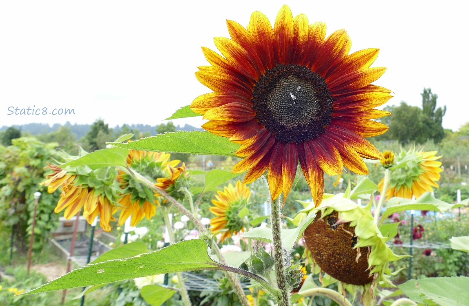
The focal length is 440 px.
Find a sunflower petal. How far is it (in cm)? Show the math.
Pixel: (311, 173)
Edge pixels: (301, 143), (320, 203)
Apparent span = sqrt((320 - 301)^2 + (203 - 143)^2) = 63 px
Actual span: about 5.1 cm
Distance from the camera = focal length * actual span / apparent span = 440 * 5.1 / 63 = 35.6 cm
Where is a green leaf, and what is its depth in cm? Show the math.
Pixel: (137, 267)
Edge pixels: (23, 293), (208, 253)
Apparent span = sqrt((208 - 23)^2 + (293 - 253)^2) = 189 px
Actual span: about 14.0 cm
Distance from the camera = focal length * actual span / apparent span = 440 * 14.0 / 189 = 32.6 cm
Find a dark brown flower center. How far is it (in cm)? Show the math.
Pixel: (293, 103)
Edge pixels: (259, 78), (324, 127)
Apparent span = sqrt((324 - 259)^2 + (127 - 78)^2) = 81 px
Actual span: about 7.1 cm
Distance from the camera = focal length * actual span / apparent span = 440 * 7.1 / 81 = 38.6 cm
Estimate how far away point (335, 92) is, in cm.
38.6
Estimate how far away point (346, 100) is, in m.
0.378
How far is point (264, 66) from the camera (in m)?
0.383
